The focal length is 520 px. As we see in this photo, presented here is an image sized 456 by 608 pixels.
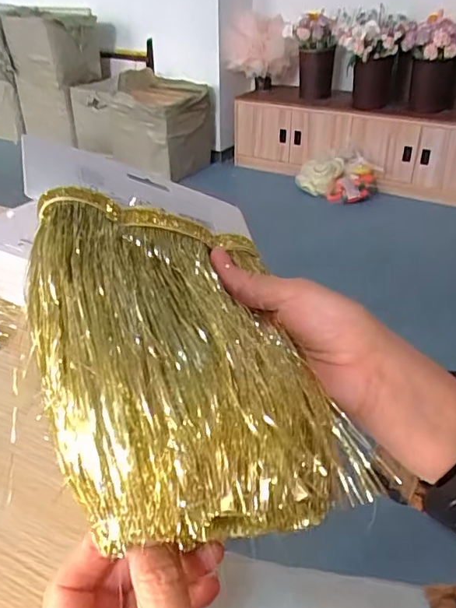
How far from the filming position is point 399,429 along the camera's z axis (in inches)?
11.74

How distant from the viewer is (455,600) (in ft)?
1.502

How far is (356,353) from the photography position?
29.3 cm

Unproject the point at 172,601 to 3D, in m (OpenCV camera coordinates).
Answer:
(-0.022, 0.118, 0.202)

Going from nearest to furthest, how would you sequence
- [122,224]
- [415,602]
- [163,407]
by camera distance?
1. [163,407]
2. [122,224]
3. [415,602]

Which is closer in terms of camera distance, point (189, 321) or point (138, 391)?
point (138, 391)

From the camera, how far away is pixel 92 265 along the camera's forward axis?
9.69 inches

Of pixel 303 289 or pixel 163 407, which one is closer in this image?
pixel 163 407

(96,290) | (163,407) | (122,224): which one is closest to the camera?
(163,407)

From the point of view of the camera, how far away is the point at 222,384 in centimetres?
23.0

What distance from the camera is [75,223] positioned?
0.266 meters

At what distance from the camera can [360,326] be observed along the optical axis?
0.295 metres

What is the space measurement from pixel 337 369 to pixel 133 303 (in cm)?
12.4

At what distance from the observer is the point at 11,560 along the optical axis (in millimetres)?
314

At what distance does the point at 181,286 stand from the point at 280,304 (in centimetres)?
6.6

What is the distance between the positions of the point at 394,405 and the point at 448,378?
3.7 centimetres

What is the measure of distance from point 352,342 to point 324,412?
0.044m

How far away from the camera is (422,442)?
0.299 meters

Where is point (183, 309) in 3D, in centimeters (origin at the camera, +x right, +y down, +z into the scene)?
(-2.2, 0.3, 25.8)

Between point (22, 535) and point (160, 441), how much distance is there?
0.185 m

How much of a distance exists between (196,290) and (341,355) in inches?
3.56

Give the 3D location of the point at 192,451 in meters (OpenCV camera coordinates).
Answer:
(-0.014, 0.060, 0.211)
